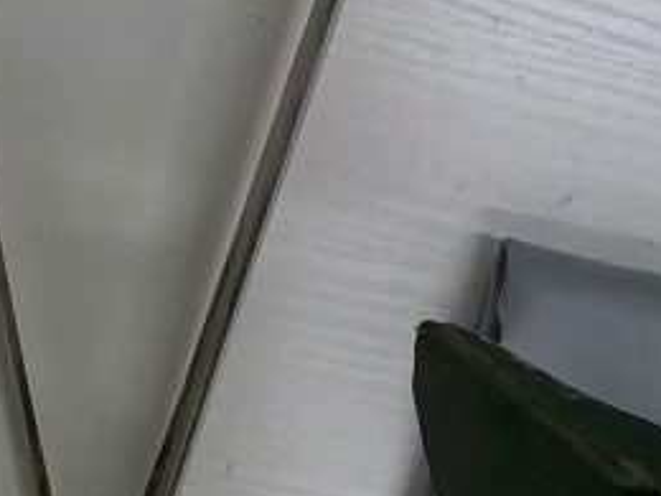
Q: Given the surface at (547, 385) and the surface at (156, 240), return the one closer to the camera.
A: surface at (547, 385)
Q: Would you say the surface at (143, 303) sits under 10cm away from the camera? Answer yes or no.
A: no
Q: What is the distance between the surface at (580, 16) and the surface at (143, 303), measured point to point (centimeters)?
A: 11.0
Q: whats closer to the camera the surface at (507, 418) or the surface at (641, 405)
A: surface at (507, 418)
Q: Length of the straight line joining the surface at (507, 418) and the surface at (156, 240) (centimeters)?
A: 11.5
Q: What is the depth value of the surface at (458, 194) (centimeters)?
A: 22.1
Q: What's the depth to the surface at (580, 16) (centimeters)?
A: 21.7
